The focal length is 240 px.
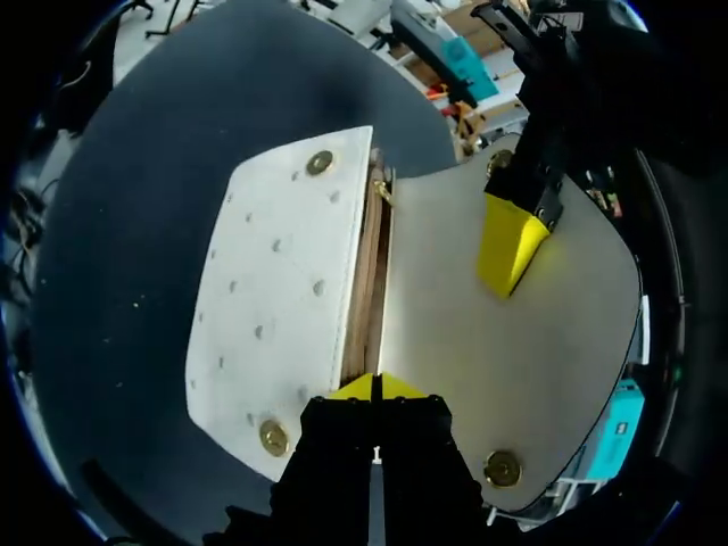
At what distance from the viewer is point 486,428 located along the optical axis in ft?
0.289

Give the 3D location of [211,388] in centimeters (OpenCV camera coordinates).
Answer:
(-12.0, 7.7, 13.2)

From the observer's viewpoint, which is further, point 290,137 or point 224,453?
point 290,137

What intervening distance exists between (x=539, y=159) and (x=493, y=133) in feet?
12.018

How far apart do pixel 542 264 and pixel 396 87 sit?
0.563 m

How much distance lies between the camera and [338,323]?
10.8 centimetres

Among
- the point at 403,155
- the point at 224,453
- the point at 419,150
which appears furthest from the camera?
the point at 419,150

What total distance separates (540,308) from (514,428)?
0.053 m

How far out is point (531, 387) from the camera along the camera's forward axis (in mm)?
79

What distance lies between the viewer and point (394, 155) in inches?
14.99

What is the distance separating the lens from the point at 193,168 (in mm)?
162

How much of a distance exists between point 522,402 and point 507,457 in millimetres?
28

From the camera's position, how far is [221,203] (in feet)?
0.609

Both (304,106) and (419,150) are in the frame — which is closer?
(304,106)

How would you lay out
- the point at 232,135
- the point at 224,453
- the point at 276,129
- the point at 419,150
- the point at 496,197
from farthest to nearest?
the point at 419,150 > the point at 276,129 > the point at 232,135 > the point at 224,453 > the point at 496,197

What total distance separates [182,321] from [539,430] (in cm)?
25.0

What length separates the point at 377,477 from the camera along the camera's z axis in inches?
11.10

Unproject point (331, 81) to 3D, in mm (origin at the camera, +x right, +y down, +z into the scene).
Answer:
(-75, -332, 290)

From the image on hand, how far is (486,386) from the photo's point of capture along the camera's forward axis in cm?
9.5

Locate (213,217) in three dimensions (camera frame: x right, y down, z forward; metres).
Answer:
(-0.152, -0.060, 0.180)

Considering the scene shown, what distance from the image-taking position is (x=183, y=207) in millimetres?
158

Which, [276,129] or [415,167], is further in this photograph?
[415,167]

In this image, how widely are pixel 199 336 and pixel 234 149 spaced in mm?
187
